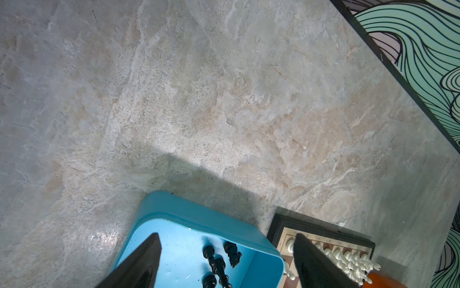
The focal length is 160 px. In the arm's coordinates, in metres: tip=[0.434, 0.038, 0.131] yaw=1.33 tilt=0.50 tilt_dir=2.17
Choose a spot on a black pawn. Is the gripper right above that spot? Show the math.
Black pawn: pixel (230, 248)
Where the gripper would land: (192, 181)
Offset right in the picture ≈ 0.049 m
Offset up in the picture ≈ -0.092 m
Picture right, in the arm's axes = (cos(yaw), sin(yaw)) = (cos(1.33), sin(1.33)) = (0.238, 0.971)
Picture up, in the arm's axes = (-sin(yaw), cos(yaw)) = (-0.971, 0.238)
Move = offset right * picture right + offset up * picture up = 0.049 * (0.238, 0.971) + (-0.092) * (-0.971, 0.238) = (0.101, 0.026) m
Target = tip + move = (0.434, 0.038) + (0.101, 0.026) = (0.535, 0.064) m
Distance to move = sqrt(0.101^2 + 0.026^2) = 0.104 m
Lined up (within 0.02 m)? 0.104 >= 0.02, so no
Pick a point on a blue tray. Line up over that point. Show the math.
Blue tray: pixel (189, 226)
Where the gripper would land: (192, 181)
Offset right in the picture ≈ -0.013 m
Offset up in the picture ≈ -0.024 m
Picture right, in the arm's axes = (cos(yaw), sin(yaw)) = (cos(1.33), sin(1.33)) = (0.238, 0.971)
Picture up, in the arm's axes = (-sin(yaw), cos(yaw)) = (-0.971, 0.238)
Move = offset right * picture right + offset up * picture up = -0.013 * (0.238, 0.971) + (-0.024) * (-0.971, 0.238) = (0.020, -0.018) m
Target = tip + move = (0.434, 0.038) + (0.020, -0.018) = (0.454, 0.020) m
Distance to move = sqrt(0.020^2 + (-0.018)^2) = 0.027 m
Lined up to begin with (within 0.02 m)? 0.027 >= 0.02, so no
